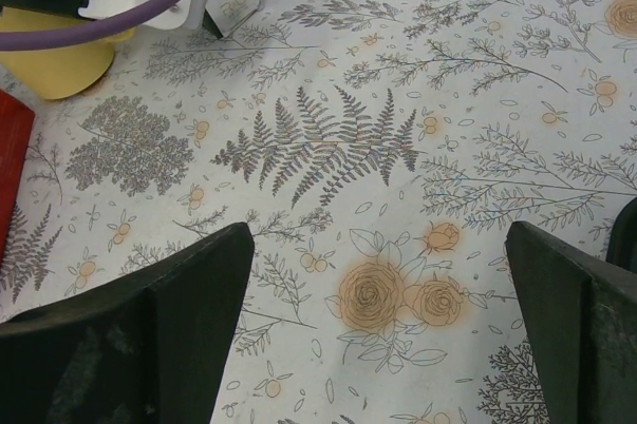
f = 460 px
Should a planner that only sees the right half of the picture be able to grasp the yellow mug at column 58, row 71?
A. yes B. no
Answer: B. no
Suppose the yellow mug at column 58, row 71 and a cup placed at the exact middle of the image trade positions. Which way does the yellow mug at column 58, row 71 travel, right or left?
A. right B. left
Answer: A. right
